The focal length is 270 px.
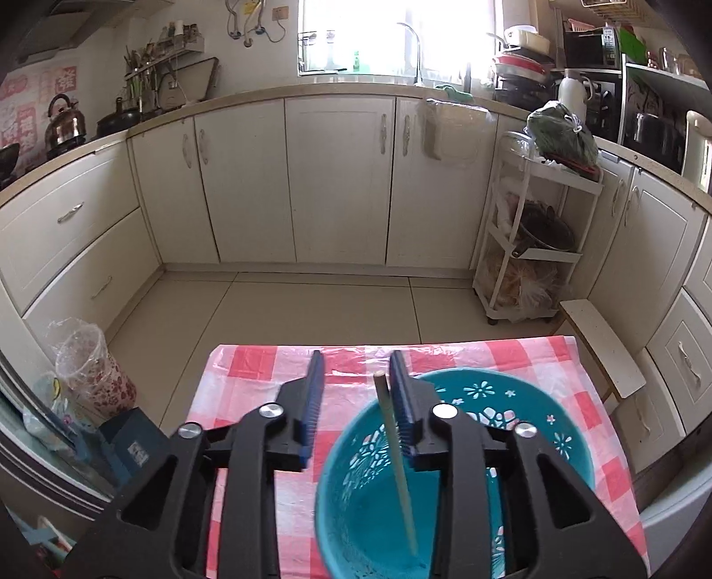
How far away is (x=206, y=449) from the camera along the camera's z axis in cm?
6.1

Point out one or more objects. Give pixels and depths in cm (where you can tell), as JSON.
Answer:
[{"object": "red-and-white checked cloth", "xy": [267, 361], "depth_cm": 31.5}, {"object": "blue bin", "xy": [376, 514]}]

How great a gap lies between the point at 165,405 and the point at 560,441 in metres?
0.957

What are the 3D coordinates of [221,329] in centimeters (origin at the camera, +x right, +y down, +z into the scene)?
(-50.4, 15.1, 94.5)

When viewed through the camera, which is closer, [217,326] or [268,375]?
[268,375]

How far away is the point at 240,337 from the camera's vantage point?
92.0 cm

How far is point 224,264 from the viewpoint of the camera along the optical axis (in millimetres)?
1162

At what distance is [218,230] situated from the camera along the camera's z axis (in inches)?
41.33

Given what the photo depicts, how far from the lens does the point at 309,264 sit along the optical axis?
1.152 meters

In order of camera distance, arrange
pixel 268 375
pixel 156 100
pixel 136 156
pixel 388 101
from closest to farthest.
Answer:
pixel 268 375 < pixel 388 101 < pixel 136 156 < pixel 156 100

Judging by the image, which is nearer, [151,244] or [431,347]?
[431,347]

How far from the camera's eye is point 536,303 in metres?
0.862

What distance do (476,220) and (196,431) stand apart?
1.107 meters

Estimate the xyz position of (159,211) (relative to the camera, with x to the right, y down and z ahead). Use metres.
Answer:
(-0.888, -0.356, 0.977)

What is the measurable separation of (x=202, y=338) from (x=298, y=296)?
1.392 ft

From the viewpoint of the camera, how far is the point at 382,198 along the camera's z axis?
0.957 meters

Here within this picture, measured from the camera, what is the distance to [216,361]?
30.3 centimetres

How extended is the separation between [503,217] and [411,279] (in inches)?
19.42
